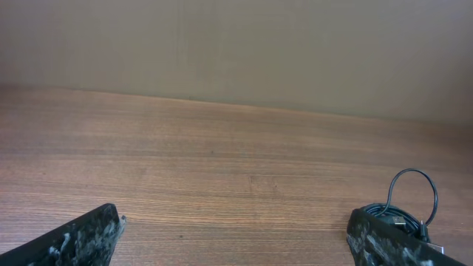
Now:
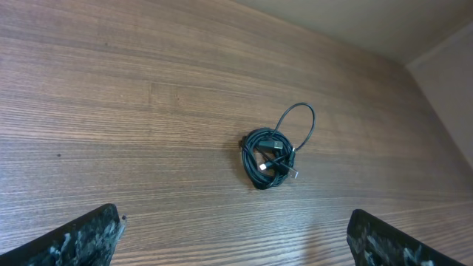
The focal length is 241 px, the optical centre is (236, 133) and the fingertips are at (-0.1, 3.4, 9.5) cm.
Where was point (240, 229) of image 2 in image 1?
out of view
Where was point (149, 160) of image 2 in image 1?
[259, 242]
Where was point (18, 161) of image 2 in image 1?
[151, 241]
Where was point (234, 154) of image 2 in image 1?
[347, 235]
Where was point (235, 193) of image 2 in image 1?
out of view
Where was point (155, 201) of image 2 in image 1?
out of view
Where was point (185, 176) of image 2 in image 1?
[299, 259]
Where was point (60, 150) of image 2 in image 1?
[182, 232]
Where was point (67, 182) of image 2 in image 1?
[187, 260]
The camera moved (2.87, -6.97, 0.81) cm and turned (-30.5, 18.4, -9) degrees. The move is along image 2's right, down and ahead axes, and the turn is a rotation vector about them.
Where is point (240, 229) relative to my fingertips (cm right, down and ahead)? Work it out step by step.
Match in image 1: out of view, so can't triangulate
Depth ≈ 30.5 cm
Right of the camera = (x − centre x) × depth ÷ focal length = (240 − 236) × 30.5 ÷ 241 = 0.5 cm
Down from the camera = (y − centre y) × depth ÷ focal length = (229 − 133) × 30.5 ÷ 241 = 12.1 cm
From the fingertips = (right, down, depth) − fingertips = (0.5, 12.1, 30.5) − (-0.1, 3.4, 9.5) = (0.6, 8.7, 21.0) cm
Would closing now pinch that exact spot? no
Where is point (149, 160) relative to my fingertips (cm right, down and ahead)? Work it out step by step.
Match in image 1: (259, 242)
Lens distortion: small
Without the rotation = (259, 242) rotated by (30.5, -18.4, 9) degrees = (174, 103)
Disparity in y = 103 − 160 = -57 px
Pixels from centre = 103 − 133 = -30 px
Depth = (focal length × move down − pixels from centre × move ahead) ÷ disparity = (241 × (-6.97) − (-30) × 0.81) ÷ (-57) = (-1679.77 − (-24.3)) ÷ (-57) = -1655.47 ÷ (-57) = 29.0 cm
Right of the camera = (x − centre x) × depth ÷ focal length = (149 − 236) × 29.0 ÷ 241 = -10.5 cm
Down from the camera = (y − centre y) × depth ÷ focal length = (160 − 133) × 29.0 ÷ 241 = 3.2 cm
From the fingertips = (right, down, depth) − fingertips = (-10.5, 3.2, 29.0) − (-0.1, 3.4, 9.5) = (-10.4, -0.2, 19.5) cm
Would closing now pinch that exact spot? no
